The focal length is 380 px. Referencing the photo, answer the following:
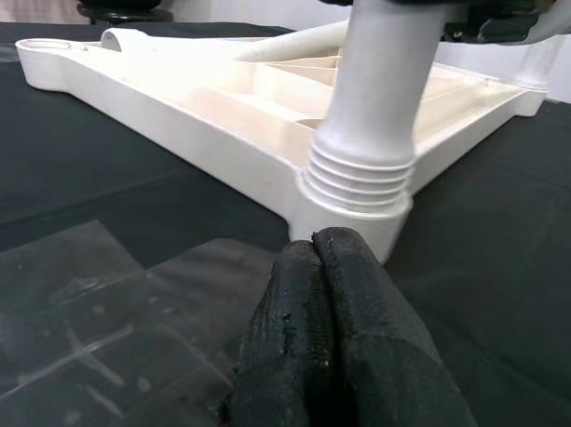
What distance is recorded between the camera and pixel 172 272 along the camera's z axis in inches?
6.21

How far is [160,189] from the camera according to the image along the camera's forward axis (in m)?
0.209

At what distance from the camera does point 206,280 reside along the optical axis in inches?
6.16

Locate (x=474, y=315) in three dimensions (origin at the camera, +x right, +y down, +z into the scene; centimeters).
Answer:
(8.2, 4.4, 15.9)

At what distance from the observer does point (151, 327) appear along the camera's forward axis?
5.26 inches

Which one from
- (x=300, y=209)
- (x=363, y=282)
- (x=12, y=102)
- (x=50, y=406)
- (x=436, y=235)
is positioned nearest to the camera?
(x=363, y=282)

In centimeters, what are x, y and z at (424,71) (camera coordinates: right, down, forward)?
(5.2, -5.3, 13.8)

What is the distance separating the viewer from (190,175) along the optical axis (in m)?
0.224

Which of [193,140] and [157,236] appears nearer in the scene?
[157,236]

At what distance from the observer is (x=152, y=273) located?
156 mm

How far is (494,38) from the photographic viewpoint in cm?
15.1

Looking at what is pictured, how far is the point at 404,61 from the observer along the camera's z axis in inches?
5.18

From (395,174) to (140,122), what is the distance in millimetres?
185

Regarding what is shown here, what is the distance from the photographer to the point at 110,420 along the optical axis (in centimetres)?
10.6

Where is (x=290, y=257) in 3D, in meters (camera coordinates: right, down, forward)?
(0.001, 0.010, 0.083)

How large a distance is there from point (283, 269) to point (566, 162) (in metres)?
0.392

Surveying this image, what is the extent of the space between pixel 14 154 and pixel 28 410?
17.0 cm

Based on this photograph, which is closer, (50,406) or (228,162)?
(50,406)

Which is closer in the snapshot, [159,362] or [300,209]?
[159,362]

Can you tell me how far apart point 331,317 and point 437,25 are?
11.5 centimetres

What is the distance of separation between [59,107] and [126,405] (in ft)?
0.847

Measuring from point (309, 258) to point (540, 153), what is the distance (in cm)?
38.5

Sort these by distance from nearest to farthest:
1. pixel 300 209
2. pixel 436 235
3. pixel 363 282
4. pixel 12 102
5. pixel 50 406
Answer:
pixel 363 282
pixel 50 406
pixel 300 209
pixel 436 235
pixel 12 102
